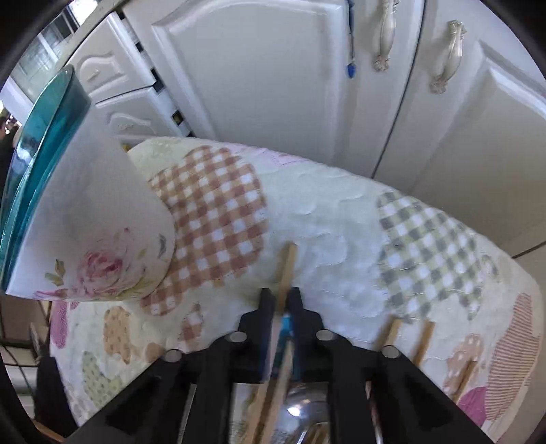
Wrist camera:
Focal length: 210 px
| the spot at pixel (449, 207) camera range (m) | 0.304 |
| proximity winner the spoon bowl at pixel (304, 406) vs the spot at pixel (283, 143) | spoon bowl at pixel (304, 406) |
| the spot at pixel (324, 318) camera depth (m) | 0.118 |
